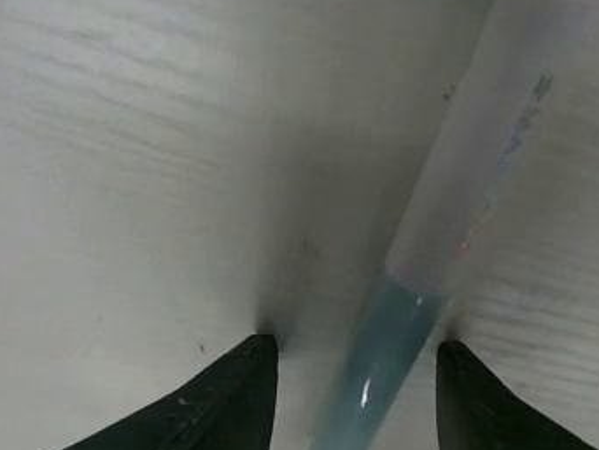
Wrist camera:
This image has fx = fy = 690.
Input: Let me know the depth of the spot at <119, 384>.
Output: 164 mm.
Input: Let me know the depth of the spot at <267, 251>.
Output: 134 mm.
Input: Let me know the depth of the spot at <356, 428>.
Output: 156 mm.
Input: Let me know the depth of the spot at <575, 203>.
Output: 118 mm.
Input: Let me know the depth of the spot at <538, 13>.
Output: 99 mm.
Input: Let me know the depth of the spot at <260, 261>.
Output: 136 mm.
